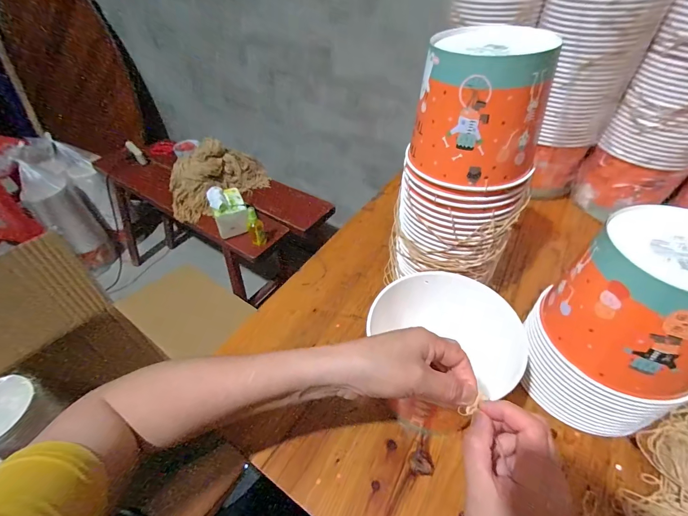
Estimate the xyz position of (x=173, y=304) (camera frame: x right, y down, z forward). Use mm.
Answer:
(-594, 161, 1139)

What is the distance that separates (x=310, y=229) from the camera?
104.8 cm

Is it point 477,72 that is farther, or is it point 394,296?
point 394,296

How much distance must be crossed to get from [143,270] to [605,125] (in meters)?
1.779

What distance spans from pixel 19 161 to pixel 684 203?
74.54 inches

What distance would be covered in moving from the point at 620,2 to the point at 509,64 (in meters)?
0.345

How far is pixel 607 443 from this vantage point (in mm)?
389

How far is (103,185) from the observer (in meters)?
1.309

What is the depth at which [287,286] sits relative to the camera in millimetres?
573

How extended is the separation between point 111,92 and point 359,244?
4.117 feet

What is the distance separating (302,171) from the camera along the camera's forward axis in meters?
1.344

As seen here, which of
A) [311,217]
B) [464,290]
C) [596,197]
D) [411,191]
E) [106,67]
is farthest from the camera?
[106,67]

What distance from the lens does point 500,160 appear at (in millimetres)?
363

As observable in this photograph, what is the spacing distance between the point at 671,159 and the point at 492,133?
0.438m

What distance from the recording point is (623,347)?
0.309 metres

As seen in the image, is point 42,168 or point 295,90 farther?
point 42,168

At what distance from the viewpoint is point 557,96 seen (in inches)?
22.35

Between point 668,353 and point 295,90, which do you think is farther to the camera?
point 295,90

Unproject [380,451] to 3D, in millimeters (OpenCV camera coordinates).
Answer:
(43, 232, 393)

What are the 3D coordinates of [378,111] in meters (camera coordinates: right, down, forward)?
(0.102, -0.436, 0.973)

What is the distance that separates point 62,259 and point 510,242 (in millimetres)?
998

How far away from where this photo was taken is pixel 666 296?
0.877 ft

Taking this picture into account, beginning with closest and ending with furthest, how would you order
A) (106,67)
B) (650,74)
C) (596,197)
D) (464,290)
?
1. (464,290)
2. (650,74)
3. (596,197)
4. (106,67)
